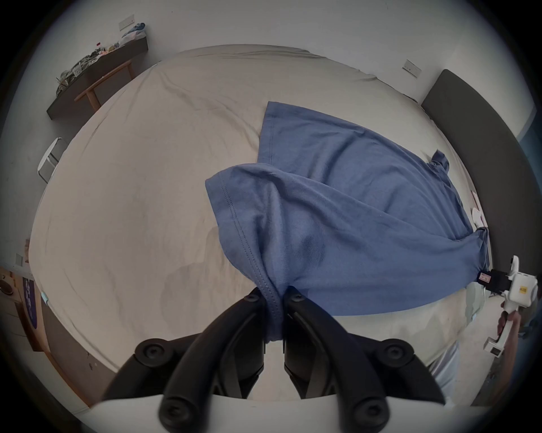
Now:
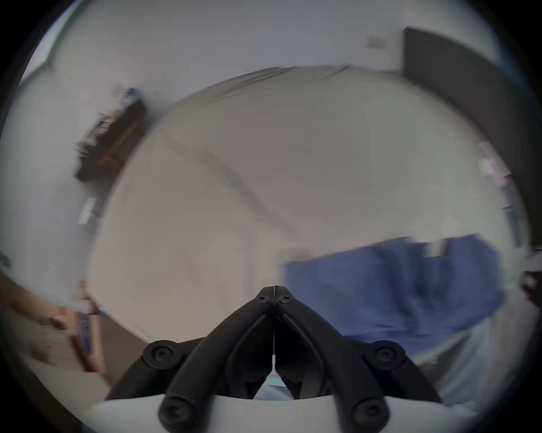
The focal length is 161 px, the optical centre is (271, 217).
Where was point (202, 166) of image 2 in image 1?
[207, 118]
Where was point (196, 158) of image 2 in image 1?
[198, 106]
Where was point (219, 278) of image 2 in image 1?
[225, 305]
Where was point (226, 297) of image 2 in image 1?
hidden
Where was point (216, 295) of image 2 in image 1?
hidden
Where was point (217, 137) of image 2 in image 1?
[233, 90]
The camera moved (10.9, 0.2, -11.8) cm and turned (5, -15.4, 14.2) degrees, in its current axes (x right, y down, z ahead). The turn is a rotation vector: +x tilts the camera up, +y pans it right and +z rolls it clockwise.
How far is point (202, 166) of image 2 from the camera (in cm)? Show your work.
In image 1: (207, 118)
Lens distortion: too large to triangulate
Depth: about 43.4 cm
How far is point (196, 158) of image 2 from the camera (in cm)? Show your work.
In image 1: (198, 106)
Lens distortion: too large to triangulate
Depth: about 47.2 cm
